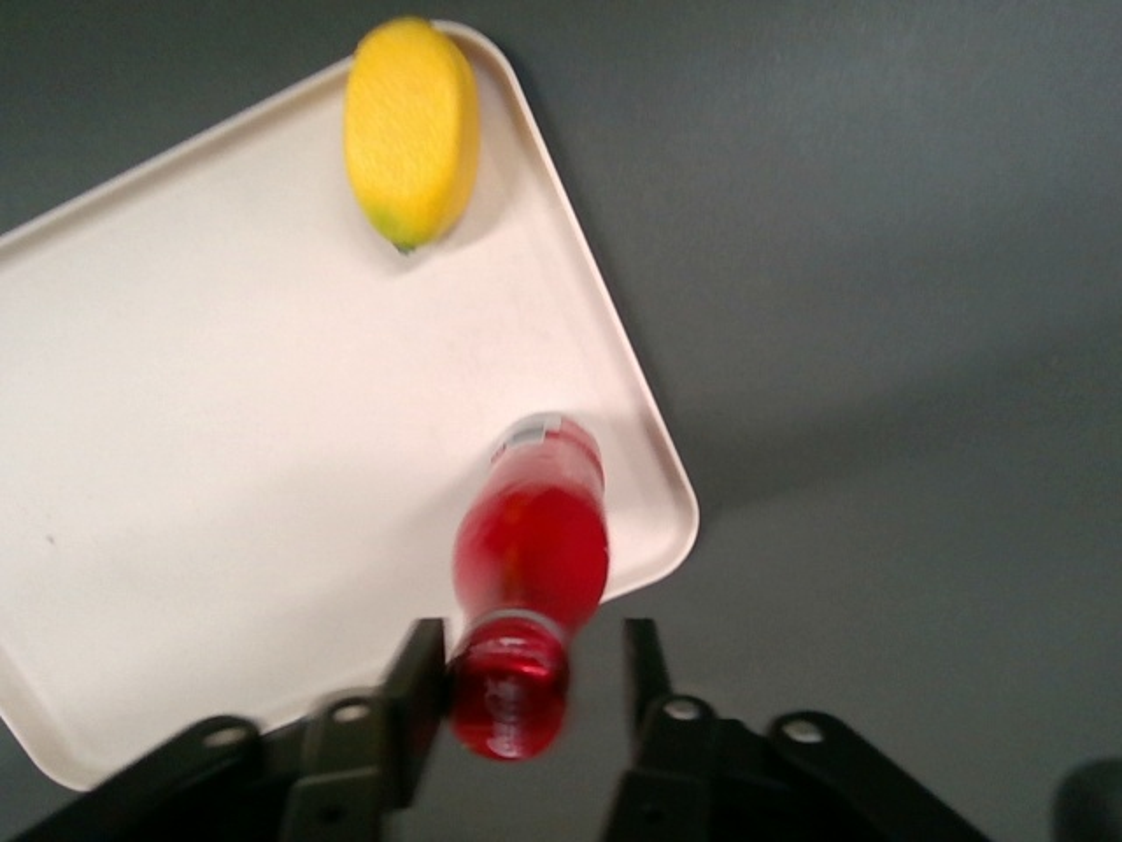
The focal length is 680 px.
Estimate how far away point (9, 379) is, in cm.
32.5
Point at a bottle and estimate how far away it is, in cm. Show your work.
Position in the image: (532, 539)
Endpoints: (454, 585), (603, 588)
Apparent span = √((603 - 454)² + (588 - 585)²) = 149 px
Actual span ≈ 4.4 cm
Depth = focal length × actual span / apparent span = 680 × 4.4 / 149 = 20.1 cm
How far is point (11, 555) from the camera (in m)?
0.34
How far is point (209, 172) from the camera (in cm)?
30.4
